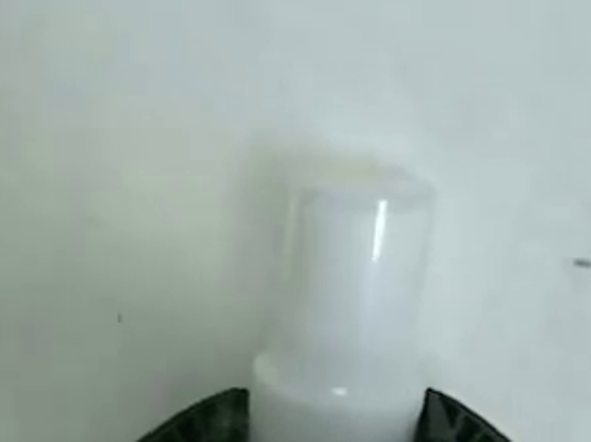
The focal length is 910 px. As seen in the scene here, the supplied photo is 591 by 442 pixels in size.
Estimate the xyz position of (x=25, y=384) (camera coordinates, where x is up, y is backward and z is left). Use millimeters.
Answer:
(-27, -151, 44)

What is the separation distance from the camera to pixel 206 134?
13.9cm

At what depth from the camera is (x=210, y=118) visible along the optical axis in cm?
13.8

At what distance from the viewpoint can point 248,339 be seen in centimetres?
14.7

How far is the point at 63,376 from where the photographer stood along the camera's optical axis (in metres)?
0.150

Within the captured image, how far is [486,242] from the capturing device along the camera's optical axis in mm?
139

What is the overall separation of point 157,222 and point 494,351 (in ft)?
0.185

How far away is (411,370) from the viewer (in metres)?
0.133

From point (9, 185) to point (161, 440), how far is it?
4.8 cm

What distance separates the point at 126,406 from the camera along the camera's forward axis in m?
0.151

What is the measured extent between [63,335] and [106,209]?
0.074 feet

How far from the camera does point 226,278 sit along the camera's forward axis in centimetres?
14.4

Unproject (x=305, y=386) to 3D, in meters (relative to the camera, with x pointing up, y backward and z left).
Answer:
(-0.023, -0.128, -0.001)

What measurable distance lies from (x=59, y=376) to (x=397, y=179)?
6.4 centimetres

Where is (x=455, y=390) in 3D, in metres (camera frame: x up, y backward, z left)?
(-0.027, -0.145, -0.026)

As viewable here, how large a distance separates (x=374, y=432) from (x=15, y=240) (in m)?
0.063

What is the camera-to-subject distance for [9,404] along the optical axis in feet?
0.500

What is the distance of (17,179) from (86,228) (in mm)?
12
